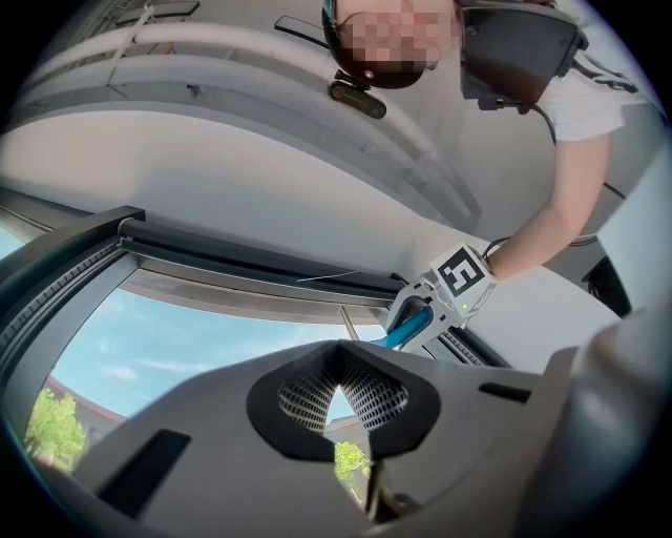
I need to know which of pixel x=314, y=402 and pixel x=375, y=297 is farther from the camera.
pixel x=375, y=297
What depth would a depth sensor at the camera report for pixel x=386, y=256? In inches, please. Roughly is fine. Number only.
22
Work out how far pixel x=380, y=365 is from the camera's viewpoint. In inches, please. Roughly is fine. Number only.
3
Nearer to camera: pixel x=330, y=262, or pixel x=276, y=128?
pixel x=276, y=128
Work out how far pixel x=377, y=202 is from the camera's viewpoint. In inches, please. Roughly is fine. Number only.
18
